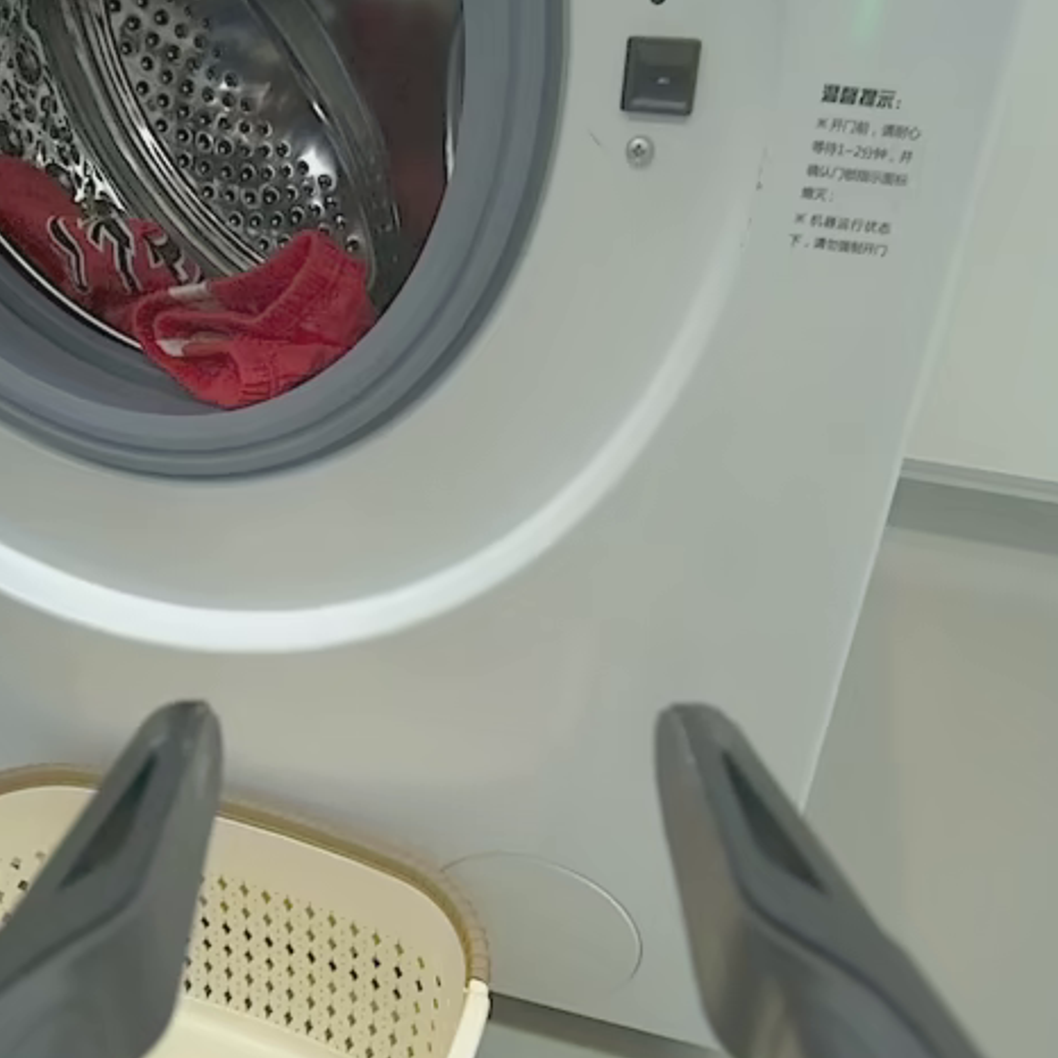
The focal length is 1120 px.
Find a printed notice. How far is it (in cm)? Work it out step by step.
Location: (861, 139)
Edge pixels: (796, 161), (910, 180)
Size in the image = sqrt((910 - 796)^2 + (180 - 161)^2) = 116 px
Actual size: about 3.1 cm
Depth = focal length * actual size / size in the image = 1120 * 3.1 / 116 = 29.9 cm
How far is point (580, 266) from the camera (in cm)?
36.2
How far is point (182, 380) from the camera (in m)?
0.494
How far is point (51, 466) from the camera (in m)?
0.481
